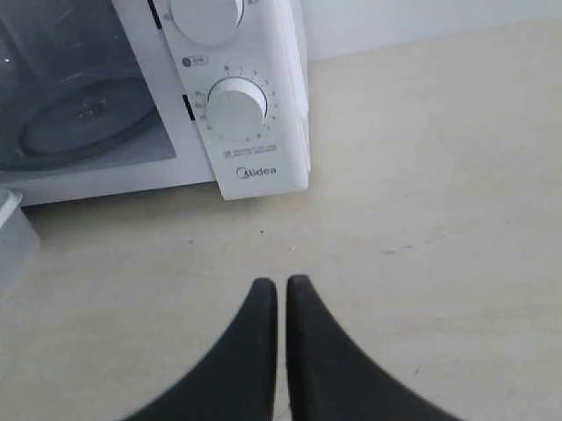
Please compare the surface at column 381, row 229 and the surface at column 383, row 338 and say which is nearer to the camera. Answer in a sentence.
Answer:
The surface at column 381, row 229 and the surface at column 383, row 338 differ in depth, and the closer of them is the surface at column 383, row 338.
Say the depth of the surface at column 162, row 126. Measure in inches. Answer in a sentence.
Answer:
The z-distance from the camera to the surface at column 162, row 126 is 18.0 inches.
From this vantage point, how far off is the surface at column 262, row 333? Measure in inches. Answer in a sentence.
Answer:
The surface at column 262, row 333 sits 3.4 inches from the camera.
